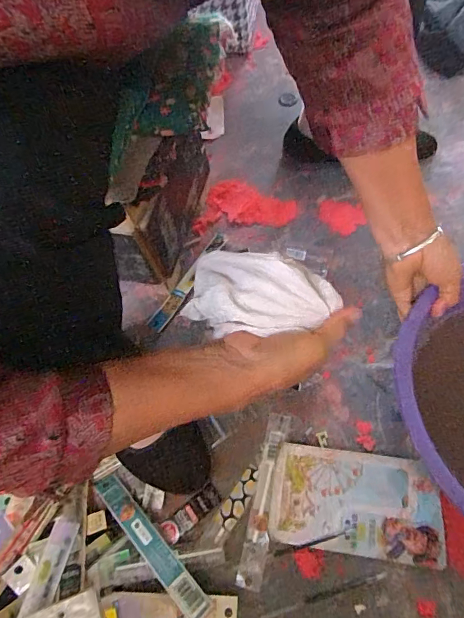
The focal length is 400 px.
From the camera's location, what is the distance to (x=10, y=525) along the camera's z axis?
0.424 m

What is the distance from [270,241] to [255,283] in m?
0.274

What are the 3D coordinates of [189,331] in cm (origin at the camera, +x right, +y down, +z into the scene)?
(-5.7, 3.0, 54.4)

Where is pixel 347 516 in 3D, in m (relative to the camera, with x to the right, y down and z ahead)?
(0.124, 0.221, 0.424)

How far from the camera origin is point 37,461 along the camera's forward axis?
22.1 centimetres

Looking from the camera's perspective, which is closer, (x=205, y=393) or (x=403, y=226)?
(x=205, y=393)

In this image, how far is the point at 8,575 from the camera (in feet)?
1.303

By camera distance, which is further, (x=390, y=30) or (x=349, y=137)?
(x=349, y=137)

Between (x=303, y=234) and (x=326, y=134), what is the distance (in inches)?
10.05

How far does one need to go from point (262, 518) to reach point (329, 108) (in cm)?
40.4

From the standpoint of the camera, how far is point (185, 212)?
1.762ft

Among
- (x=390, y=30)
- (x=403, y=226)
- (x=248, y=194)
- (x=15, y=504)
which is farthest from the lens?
(x=248, y=194)

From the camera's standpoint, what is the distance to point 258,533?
1.399 feet

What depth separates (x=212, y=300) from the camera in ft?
1.058

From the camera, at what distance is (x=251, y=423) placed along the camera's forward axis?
0.470 m

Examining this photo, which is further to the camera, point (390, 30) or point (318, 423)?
point (318, 423)

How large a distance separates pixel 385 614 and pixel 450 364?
0.909ft

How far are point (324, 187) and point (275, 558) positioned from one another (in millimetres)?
494

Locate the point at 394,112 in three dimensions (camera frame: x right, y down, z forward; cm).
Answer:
(12.4, -15.0, 29.5)

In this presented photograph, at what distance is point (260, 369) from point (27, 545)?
1.042 ft

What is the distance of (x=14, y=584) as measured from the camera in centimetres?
39.5

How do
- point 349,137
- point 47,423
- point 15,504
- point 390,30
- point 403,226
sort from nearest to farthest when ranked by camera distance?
point 47,423
point 390,30
point 349,137
point 403,226
point 15,504

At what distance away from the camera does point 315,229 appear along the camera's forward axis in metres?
0.578
